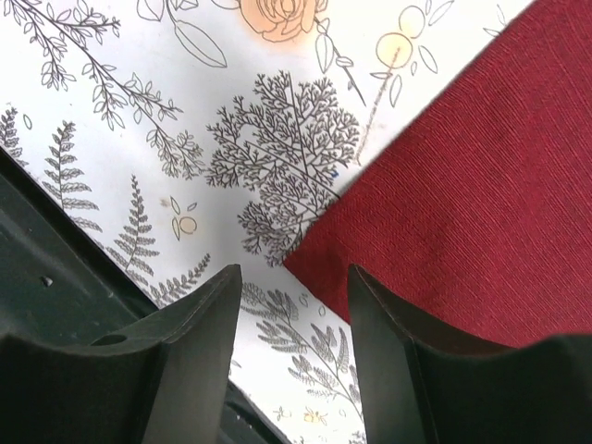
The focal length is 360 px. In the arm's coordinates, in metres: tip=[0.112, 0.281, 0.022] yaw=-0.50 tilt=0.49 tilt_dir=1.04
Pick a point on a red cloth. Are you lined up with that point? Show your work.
Red cloth: pixel (469, 216)
Going straight down, the gripper lands at: (292, 262)
Offset right in the image: about 0.073 m
Offset up in the image: about 0.021 m
Image right, in the arm's axes = (cos(yaw), sin(yaw)) = (cos(-0.50), sin(-0.50)) = (0.878, -0.479)
Image up, in the arm's axes = (-sin(yaw), cos(yaw)) = (0.479, 0.878)
Move = offset right * image right + offset up * image up = 0.073 * (0.878, -0.479) + 0.021 * (0.479, 0.878) = (0.074, -0.017) m
Target = tip + move = (0.112, 0.281) + (0.074, -0.017) = (0.186, 0.264) m
Length of the move = sqrt(0.074^2 + (-0.017)^2) = 0.076 m
Lined up (within 0.02 m)? 0.076 >= 0.02, so no
